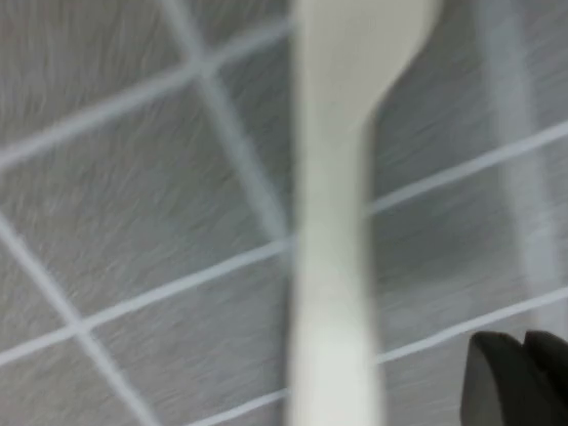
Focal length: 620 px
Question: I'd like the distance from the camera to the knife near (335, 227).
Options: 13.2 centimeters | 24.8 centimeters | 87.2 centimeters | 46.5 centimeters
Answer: 13.2 centimeters

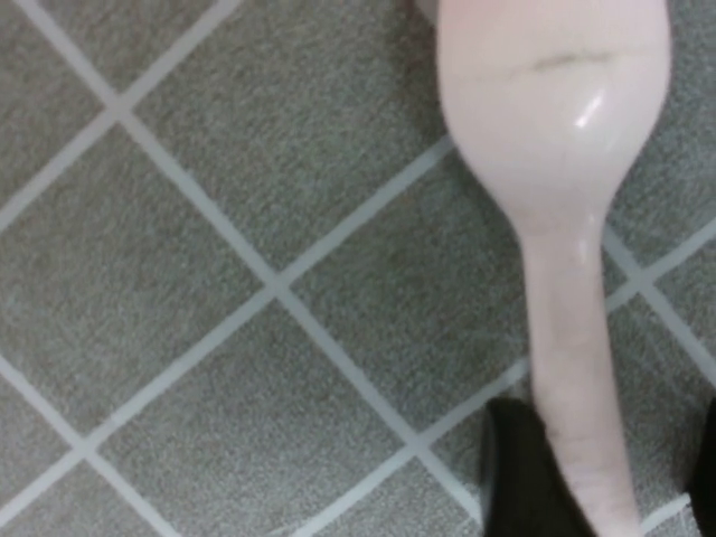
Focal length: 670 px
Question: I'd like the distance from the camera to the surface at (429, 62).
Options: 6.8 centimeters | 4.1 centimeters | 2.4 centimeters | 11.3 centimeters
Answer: 11.3 centimeters

